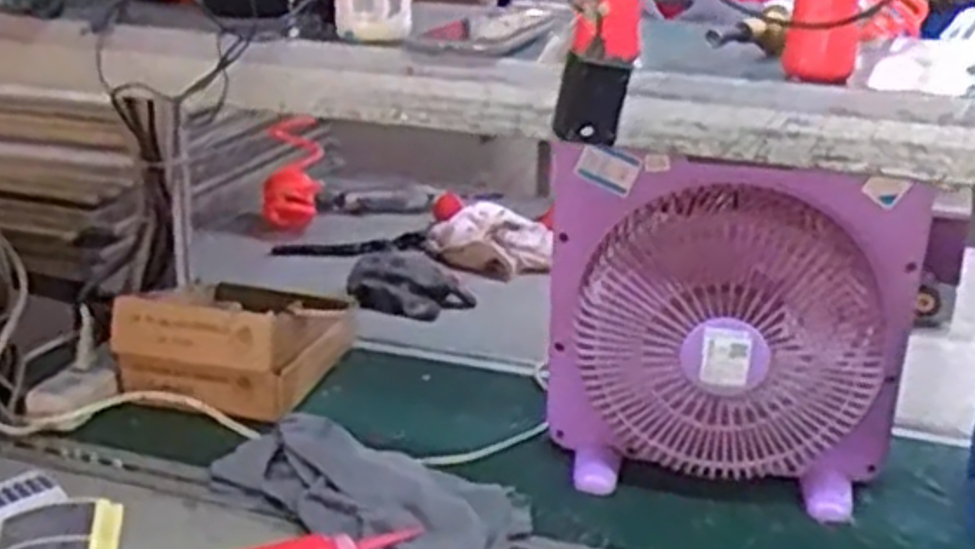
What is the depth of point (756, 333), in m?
0.924
